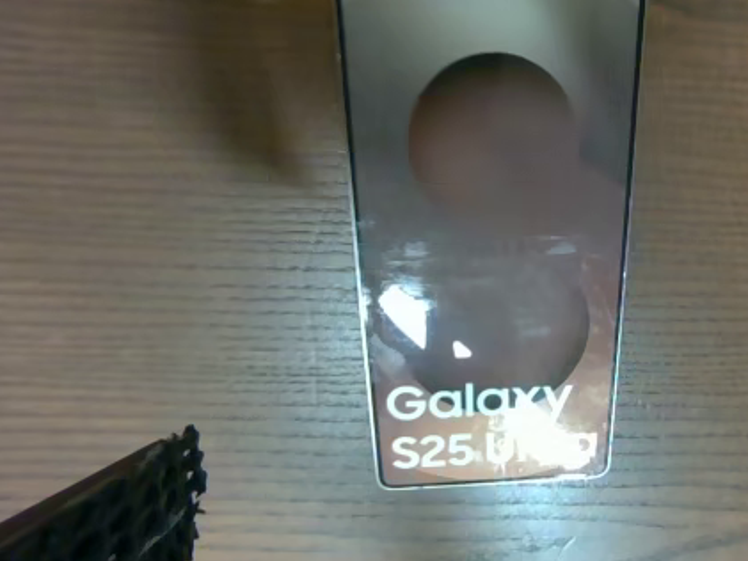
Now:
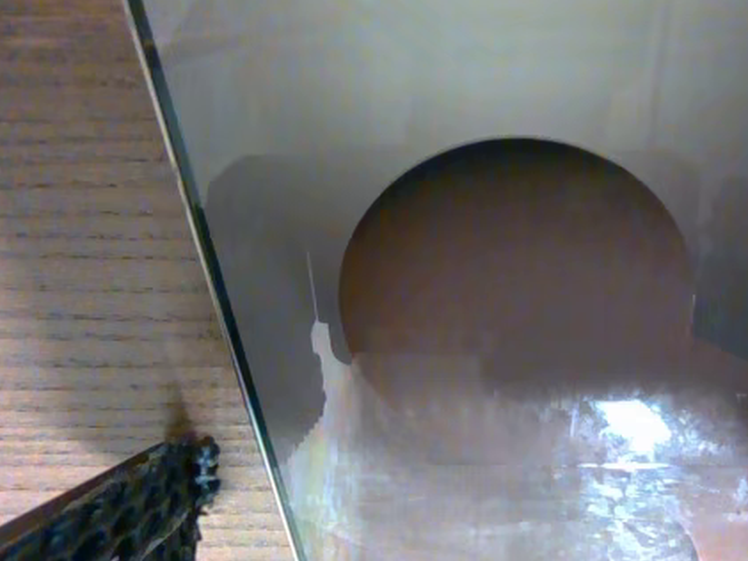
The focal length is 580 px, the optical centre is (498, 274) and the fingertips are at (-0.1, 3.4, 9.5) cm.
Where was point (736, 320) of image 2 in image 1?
[598, 149]
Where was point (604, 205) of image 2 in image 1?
[536, 85]
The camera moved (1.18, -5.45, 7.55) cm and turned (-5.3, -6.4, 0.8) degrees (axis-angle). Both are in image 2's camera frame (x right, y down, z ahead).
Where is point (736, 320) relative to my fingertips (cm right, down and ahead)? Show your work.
Match in image 1: (598, 149)
Lens distortion: small
With the camera's turn undone = (598, 149) rotated by (5.3, 6.4, -0.8) degrees = (668, 85)
Shift in y = 85 - 320 = -235 px
Pixels from centre = 85 - 274 = -189 px
Depth = (focal length * move down - pixels from centre * move ahead) / shift = (580 * (-5.45) - (-189) * 7.55) / (-235) = (-3161 - (-1426.95)) / (-235) = -1734.05 / (-235) = 7.4 cm
Right of the camera = (x - centre x) * depth / focal length = (736 - 498) * 7.4 / 580 = 3.0 cm
Down from the camera = (y - centre y) * depth / focal length = (320 - 274) * 7.4 / 580 = 0.6 cm
Offset = (right, down, depth) - fingertips = (3.0, 0.6, 7.4) - (-0.1, 3.4, 9.5) = (3.1, -2.8, -2.1) cm
Between the fingers? no
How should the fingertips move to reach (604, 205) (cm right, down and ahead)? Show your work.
Match in image 1: (536, 85)
Lens distortion: small
With the camera's turn undone = (536, 85) rotated by (5.3, 6.4, -0.8) degrees = (601, 19)
Shift in y = 19 - 205 = -186 px
Pixels from centre = 19 - 274 = -255 px
Depth = (focal length * move down - pixels from centre * move ahead) / shift = (580 * (-5.45) - (-255) * 7.55) / (-186) = (-3161 - (-1925.25)) / (-186) = -1235.75 / (-186) = 6.6 cm
Right of the camera = (x - centre x) * depth / focal length = (604 - 498) * 6.6 / 580 = 1.2 cm
Down from the camera = (y - centre y) * depth / focal length = (205 - 274) * 6.6 / 580 = -0.8 cm
Offset = (right, down, depth) - fingertips = (1.2, -0.8, 6.6) - (-0.1, 3.4, 9.5) = (1.3, -4.2, -2.9) cm
Between the fingers? no
